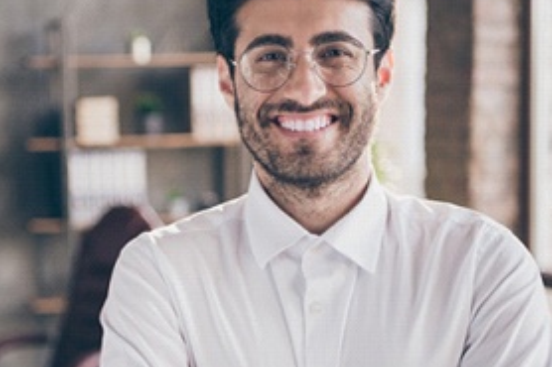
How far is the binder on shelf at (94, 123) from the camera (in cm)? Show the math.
Edges: (97, 96), (97, 146)
Physical span ~ 27.1 cm
Span in the image = 146 - 96 = 50 px
Focal length ~ 1270 px
Depth = focal length * physical span / span in the image = 1270 * 27.1 / 50 = 688.3 cm
